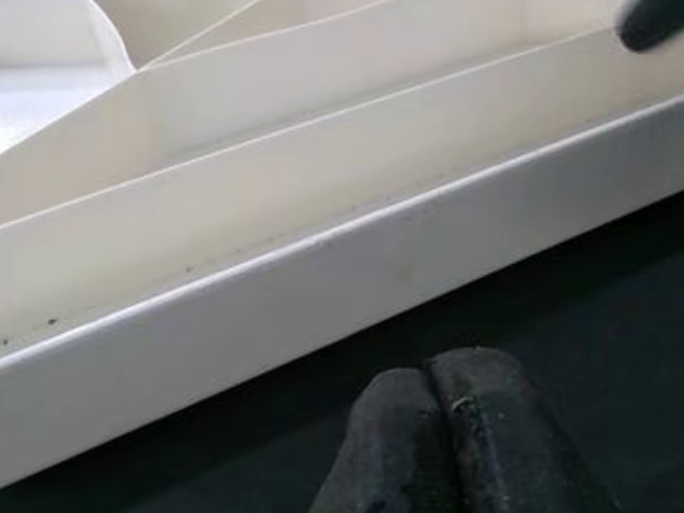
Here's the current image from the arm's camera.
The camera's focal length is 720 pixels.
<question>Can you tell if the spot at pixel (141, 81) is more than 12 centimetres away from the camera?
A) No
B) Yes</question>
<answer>B) Yes</answer>
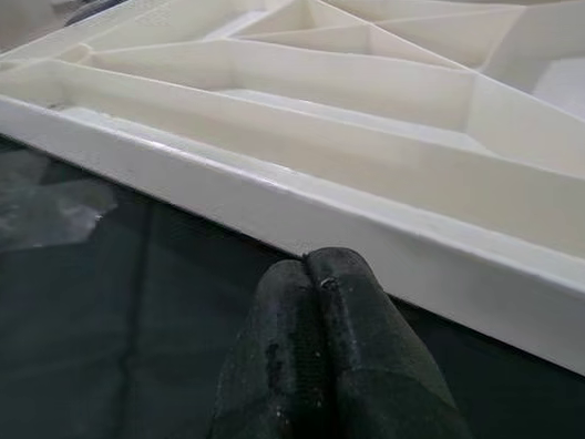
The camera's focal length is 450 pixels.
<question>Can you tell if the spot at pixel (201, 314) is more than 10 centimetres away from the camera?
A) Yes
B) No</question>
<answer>A) Yes</answer>
